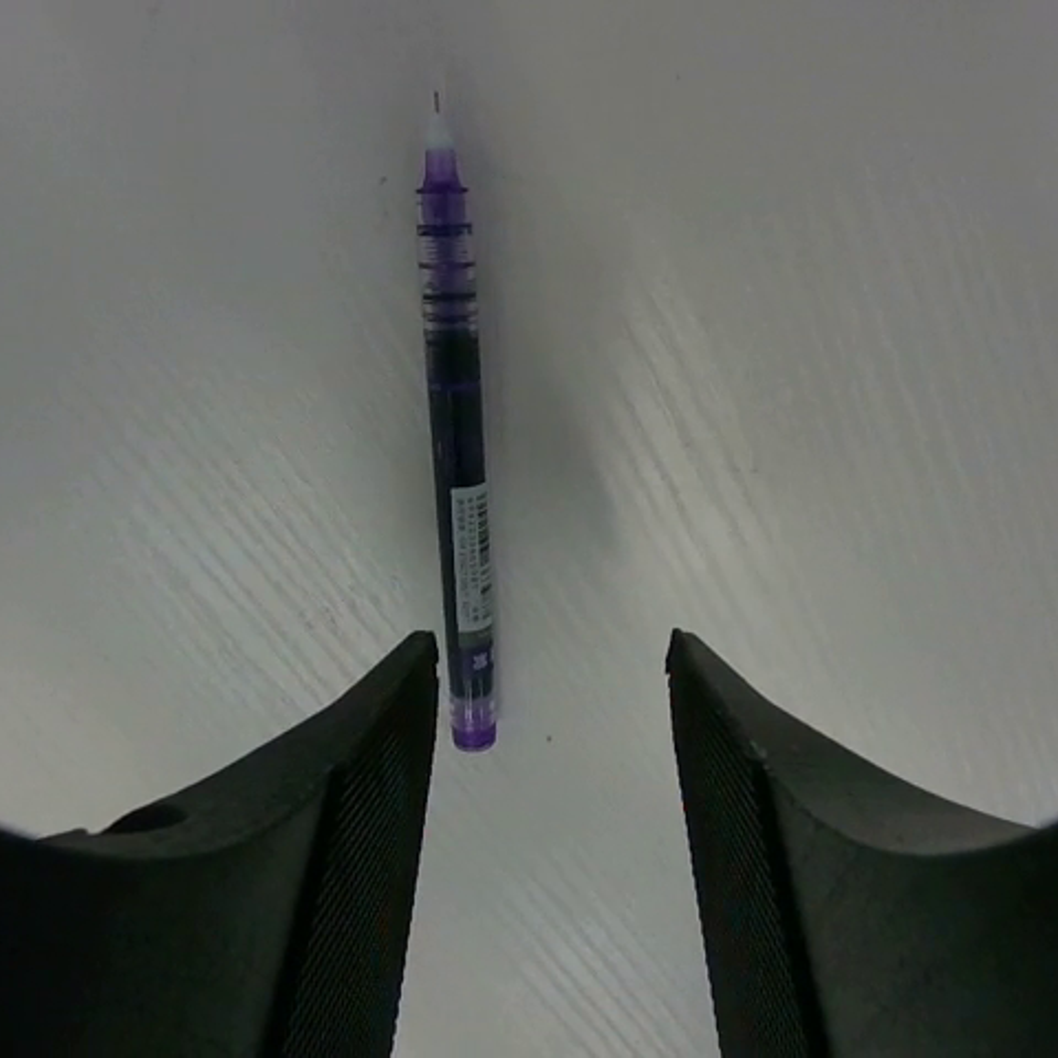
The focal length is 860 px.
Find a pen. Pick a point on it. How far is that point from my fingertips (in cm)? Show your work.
Where the fingertips would meet: pixel (549, 651), depth ≈ 14.9 cm
Pen: pixel (444, 225), depth ≈ 14.4 cm
Forward = object depth - fingertip depth = 14.4 - 14.9 = -0.5 cm
Right of the fingertips ≈ -1.8 cm
Down from the fingertips ≈ -7.2 cm
Straight-line distance = √(forward² + right² + down²) = √((-0.5)² + (-1.8)² + (-7.2)²) = 7.4 cm
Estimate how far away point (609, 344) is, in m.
0.162
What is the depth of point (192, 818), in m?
0.073
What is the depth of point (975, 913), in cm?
4.6
